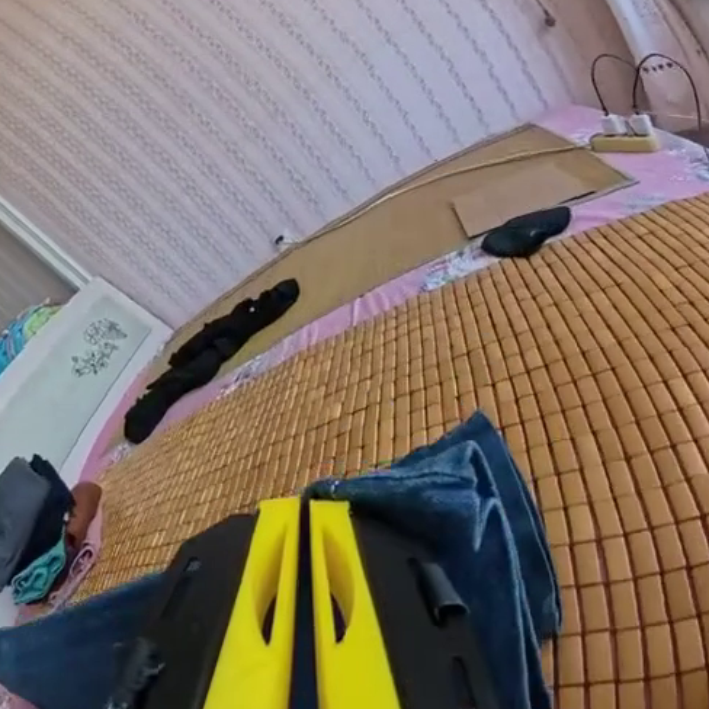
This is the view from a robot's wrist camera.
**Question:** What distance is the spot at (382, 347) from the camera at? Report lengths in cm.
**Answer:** The camera is 85.6 cm from the spot at (382, 347).

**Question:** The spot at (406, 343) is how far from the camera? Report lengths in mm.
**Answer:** It's about 817 mm away.

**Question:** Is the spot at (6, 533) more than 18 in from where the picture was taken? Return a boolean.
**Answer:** True

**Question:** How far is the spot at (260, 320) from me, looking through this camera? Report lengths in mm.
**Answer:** Maybe 1426 mm.

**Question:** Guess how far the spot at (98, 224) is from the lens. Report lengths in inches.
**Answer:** Its depth is about 78.3 in.

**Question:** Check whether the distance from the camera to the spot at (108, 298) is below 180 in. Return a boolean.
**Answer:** True

